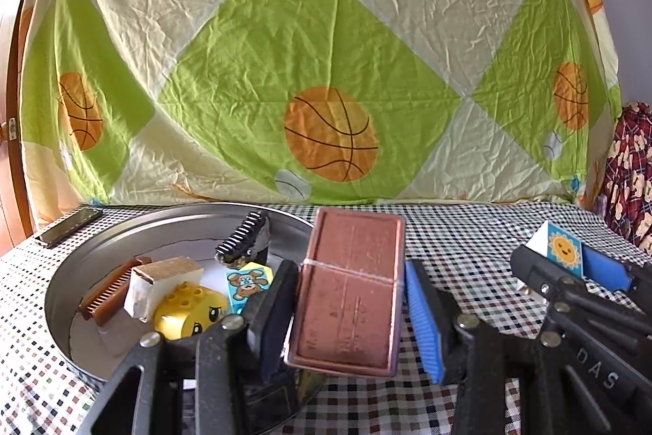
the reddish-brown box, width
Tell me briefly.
Around 4.2 centimeters, I'd say.
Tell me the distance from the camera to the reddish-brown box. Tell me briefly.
Looks like 10.4 centimeters.
